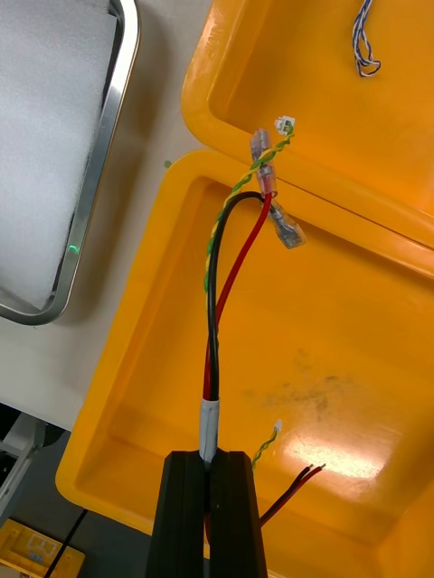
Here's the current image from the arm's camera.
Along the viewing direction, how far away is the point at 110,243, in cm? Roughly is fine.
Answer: 29 centimeters
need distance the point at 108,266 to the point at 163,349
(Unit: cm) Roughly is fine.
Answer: 9 centimeters
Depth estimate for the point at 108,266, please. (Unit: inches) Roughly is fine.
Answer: 12 inches
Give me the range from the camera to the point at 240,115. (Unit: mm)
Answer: 249 millimeters
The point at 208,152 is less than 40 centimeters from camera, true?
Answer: Yes
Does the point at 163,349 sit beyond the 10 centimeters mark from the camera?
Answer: Yes
